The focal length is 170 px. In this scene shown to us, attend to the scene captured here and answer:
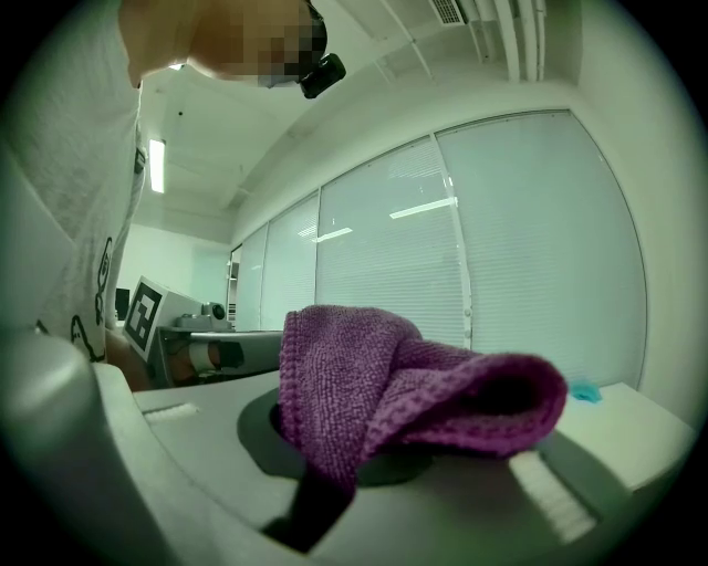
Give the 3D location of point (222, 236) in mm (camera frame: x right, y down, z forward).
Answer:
(-3069, -1019, 3286)

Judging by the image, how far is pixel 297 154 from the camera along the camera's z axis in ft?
6.654

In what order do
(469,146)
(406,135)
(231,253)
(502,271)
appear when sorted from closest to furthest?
1. (502,271)
2. (469,146)
3. (406,135)
4. (231,253)

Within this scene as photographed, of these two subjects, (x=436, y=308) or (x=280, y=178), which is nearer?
(x=436, y=308)

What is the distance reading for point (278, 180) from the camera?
2.255m

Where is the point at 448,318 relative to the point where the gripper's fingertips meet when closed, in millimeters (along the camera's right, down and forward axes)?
(522, 162, 698)

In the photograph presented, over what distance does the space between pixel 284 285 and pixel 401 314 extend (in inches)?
51.24

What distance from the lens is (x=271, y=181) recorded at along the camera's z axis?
7.935 feet

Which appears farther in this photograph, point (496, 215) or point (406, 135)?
point (406, 135)

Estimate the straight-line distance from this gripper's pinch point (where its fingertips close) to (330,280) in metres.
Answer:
1.252

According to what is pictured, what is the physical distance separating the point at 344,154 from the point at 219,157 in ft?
7.511

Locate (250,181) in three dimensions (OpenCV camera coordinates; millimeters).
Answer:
(-1986, -1897, 2667)

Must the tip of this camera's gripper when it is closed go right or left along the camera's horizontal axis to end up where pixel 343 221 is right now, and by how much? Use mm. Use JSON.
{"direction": "left", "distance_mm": 68}

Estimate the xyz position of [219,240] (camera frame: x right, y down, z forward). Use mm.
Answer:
(-3106, -902, 3224)

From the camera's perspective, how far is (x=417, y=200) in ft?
3.201

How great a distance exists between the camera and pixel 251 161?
2.193 m

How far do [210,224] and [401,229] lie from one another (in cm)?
421.7

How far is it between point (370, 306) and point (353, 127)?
1.842 m

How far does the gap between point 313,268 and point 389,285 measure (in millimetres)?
761

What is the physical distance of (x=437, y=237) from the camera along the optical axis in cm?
88.5

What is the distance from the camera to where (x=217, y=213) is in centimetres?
315.4

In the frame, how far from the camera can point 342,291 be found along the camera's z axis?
1.257 m

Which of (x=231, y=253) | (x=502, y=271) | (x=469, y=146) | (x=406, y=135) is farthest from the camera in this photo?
(x=231, y=253)

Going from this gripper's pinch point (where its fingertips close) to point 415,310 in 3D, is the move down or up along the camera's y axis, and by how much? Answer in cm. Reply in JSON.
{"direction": "down", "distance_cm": 12.8}

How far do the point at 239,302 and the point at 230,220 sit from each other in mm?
2264

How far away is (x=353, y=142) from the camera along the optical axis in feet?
4.540

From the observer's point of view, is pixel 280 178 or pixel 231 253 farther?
pixel 231 253
